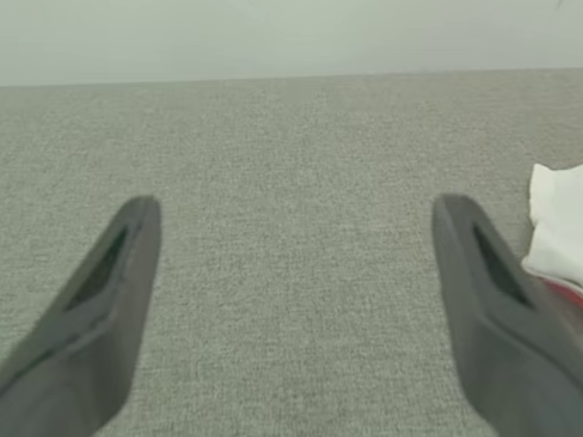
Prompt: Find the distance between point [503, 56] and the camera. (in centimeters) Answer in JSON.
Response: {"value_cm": 59.4}

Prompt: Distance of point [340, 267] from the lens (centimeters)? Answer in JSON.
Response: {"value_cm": 27.1}

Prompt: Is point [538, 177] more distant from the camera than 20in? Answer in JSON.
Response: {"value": false}

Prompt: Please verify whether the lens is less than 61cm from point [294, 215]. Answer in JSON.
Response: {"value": true}

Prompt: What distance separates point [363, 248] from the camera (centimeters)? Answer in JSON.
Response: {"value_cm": 27.9}

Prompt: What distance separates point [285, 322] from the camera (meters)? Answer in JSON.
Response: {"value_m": 0.249}

